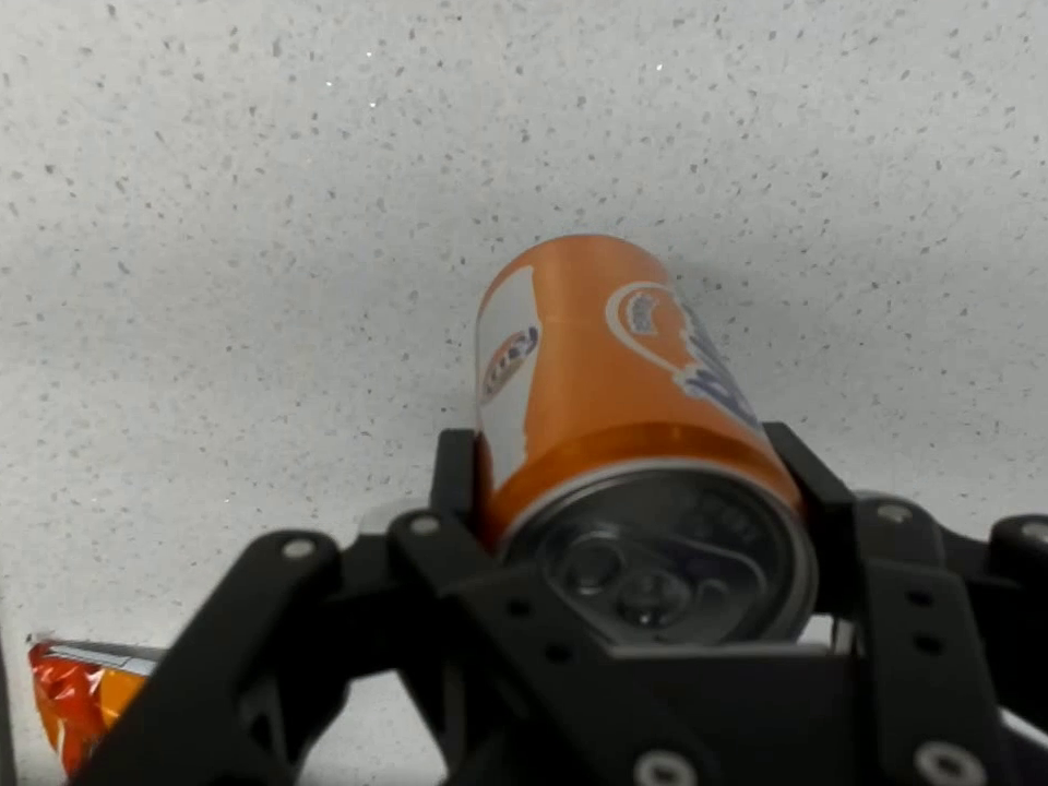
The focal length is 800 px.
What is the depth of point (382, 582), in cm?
11.6
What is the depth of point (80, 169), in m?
0.25
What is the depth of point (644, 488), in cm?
12.8
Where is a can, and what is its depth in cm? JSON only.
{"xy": [635, 481], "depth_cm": 12.7}
